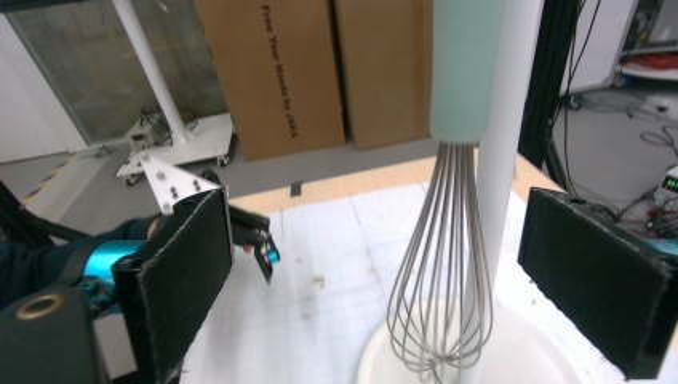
Prompt: From the camera's viewpoint, is the surface at (170, 122) closer in than the surface at (349, 215)? True or false?
Response: False.

Prompt: how far away is the surface at (165, 122) from the surface at (550, 53)
Use meters. Answer in a sentence.
Response: Taking depth into account, the surface at (550, 53) and the surface at (165, 122) are 2.24 m apart.

Prompt: How distant is the surface at (349, 215) from the surface at (395, 152)? Use meters. Answer in a sentence.
Response: The 3D distance between the surface at (395, 152) and the surface at (349, 215) comes to 1.49 m.

Prompt: is the surface at (395, 152) nearer to camera compared to the surface at (339, 253)
True or false?
Response: False.

Prompt: Say whether the surface at (550, 53) sits closer to the lens than the surface at (165, 122) does. True or false?
Response: True.

